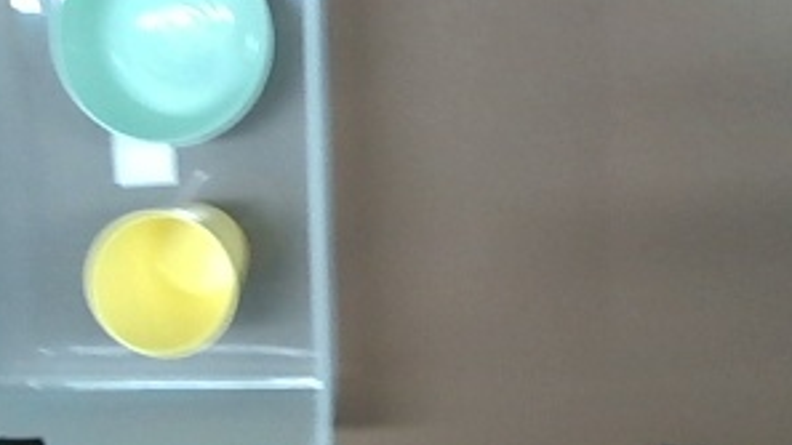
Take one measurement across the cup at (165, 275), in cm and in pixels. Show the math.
Real size ≈ 8.0 cm
Endpoints: (165, 209), (165, 358)
Size in pixels = 358 - 209 = 149 px
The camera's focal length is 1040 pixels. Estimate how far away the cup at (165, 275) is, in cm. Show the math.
Distance from the camera = focal length · real size / size in pixels = 1040 · 8.0 / 149 = 55.8 cm
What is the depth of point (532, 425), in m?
0.617
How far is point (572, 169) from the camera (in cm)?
60.4
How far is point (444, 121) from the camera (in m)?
0.605
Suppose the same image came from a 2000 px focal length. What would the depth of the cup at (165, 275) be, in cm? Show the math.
Distance from the camera = focal length · real size / size in pixels = 2000 · 8.0 / 149 = 107.4 cm
